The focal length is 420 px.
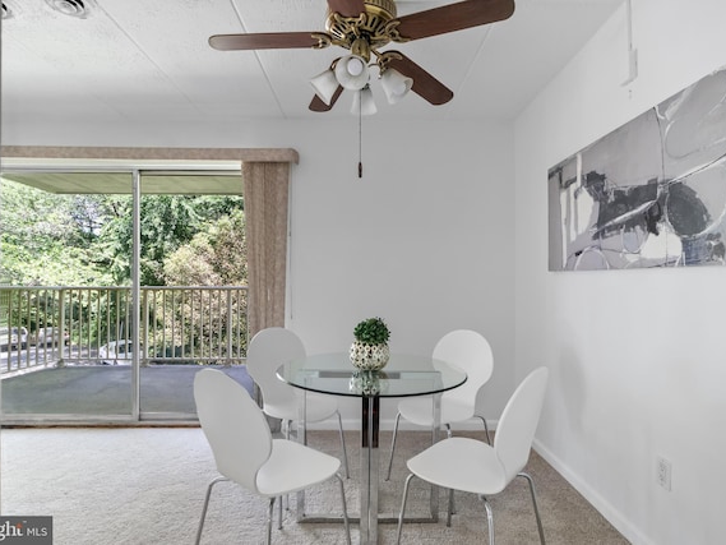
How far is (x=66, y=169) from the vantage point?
12.1ft

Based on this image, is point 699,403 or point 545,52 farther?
point 545,52

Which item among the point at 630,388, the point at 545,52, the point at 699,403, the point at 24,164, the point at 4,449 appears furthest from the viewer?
the point at 24,164

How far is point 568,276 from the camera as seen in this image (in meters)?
2.60

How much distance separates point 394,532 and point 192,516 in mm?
1068

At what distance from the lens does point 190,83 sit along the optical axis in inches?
117

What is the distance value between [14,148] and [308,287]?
2.58 metres

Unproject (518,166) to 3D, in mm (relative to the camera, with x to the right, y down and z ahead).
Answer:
(1291, -877, 3483)

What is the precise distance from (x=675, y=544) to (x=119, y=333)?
14.2 ft

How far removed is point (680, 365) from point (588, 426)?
86 cm

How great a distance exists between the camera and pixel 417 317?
3.57 meters

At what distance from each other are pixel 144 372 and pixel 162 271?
113cm

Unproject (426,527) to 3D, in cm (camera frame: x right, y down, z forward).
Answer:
(32, 129, 214)

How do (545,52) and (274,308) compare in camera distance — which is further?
(274,308)

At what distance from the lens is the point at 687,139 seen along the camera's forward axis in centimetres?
158

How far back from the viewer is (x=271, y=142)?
3.60 metres

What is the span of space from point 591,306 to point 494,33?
62.2 inches

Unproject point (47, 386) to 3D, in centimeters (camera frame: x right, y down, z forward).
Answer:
(-286, 103, 392)

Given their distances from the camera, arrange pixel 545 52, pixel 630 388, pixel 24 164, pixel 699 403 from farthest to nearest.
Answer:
pixel 24 164
pixel 545 52
pixel 630 388
pixel 699 403

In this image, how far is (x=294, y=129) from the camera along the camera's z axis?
3.60 m

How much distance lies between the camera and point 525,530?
2080mm

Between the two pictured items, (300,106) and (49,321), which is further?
(49,321)

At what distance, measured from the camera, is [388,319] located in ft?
11.7
